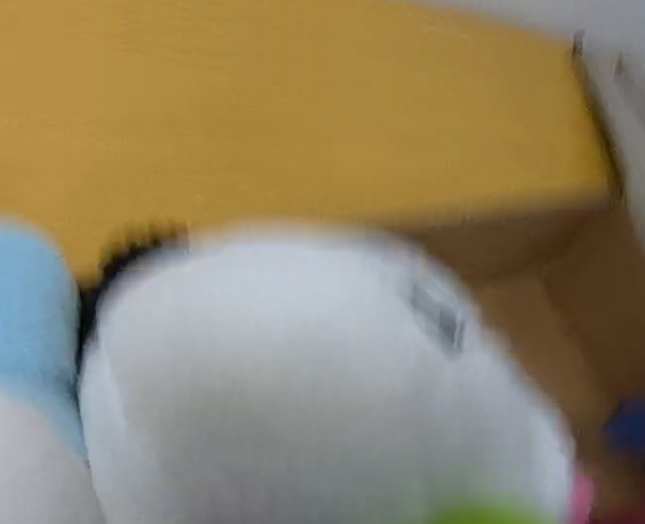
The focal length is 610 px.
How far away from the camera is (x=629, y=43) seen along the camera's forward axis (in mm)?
709

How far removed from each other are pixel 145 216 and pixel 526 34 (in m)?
0.492

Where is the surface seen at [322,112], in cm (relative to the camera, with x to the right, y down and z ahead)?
(-0.2, -10.1, 40.0)

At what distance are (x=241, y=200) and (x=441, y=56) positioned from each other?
268 mm

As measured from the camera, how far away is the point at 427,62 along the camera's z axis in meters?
0.490

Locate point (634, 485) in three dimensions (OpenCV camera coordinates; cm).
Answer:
(19.1, 13.4, 31.9)

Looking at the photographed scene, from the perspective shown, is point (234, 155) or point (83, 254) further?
point (234, 155)

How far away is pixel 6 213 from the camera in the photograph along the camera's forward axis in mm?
281

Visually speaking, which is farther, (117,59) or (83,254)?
(117,59)

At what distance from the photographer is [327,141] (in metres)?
0.384

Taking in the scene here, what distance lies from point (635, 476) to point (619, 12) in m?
0.588

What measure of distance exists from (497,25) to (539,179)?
0.240 metres

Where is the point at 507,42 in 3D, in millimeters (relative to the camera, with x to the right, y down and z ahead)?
(180, -234, 580)

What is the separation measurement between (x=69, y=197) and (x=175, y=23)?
0.587 feet

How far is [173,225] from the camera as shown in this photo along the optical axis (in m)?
0.308

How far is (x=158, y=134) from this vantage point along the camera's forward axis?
1.122 ft

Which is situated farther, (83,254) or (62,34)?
(62,34)

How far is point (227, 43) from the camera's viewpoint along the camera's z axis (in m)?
0.413

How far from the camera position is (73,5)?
391mm

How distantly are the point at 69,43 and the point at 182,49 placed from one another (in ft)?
0.256

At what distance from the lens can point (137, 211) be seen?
1.005ft
